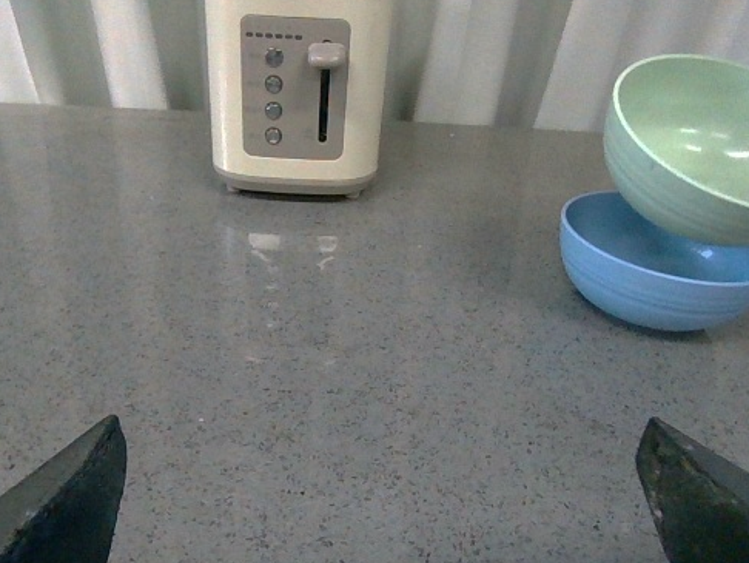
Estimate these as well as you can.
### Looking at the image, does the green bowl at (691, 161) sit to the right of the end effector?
Yes

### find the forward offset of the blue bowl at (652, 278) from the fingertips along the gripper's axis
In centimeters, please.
About 23.4 cm

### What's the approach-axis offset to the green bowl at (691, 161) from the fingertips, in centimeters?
About 33.4 cm

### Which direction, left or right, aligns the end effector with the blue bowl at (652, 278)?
Right

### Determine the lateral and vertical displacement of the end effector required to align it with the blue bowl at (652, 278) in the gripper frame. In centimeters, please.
18.3 cm right, 9.0 cm down

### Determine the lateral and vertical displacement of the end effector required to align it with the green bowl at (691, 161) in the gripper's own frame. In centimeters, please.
24.7 cm right, 5.1 cm down

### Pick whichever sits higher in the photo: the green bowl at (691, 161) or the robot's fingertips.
The green bowl at (691, 161)

